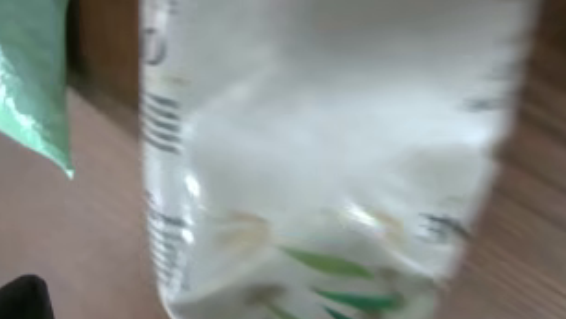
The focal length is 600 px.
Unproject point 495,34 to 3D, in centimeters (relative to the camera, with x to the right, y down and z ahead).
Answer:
(4.2, -2.4, 11.3)

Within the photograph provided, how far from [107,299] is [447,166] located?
0.604ft

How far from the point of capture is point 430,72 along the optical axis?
123mm

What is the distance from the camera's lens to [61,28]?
166 mm

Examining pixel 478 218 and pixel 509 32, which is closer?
pixel 509 32

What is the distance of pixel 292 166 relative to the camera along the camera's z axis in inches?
5.77

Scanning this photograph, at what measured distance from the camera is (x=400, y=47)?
12.2cm

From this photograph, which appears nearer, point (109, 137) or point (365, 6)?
point (365, 6)

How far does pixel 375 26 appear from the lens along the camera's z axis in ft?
0.397

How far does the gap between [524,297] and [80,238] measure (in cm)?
17.6

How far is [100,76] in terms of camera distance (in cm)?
18.8

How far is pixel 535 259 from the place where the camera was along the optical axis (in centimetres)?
13.8

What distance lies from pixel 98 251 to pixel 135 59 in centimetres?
10.3

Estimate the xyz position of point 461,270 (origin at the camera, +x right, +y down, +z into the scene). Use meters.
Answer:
(0.045, 0.027, 0.151)

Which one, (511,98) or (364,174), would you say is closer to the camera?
(511,98)

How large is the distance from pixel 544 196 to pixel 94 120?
0.143m

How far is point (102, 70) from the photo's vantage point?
18.7 centimetres

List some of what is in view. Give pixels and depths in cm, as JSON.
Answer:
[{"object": "white pouch", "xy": [334, 37], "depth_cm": 12.5}]
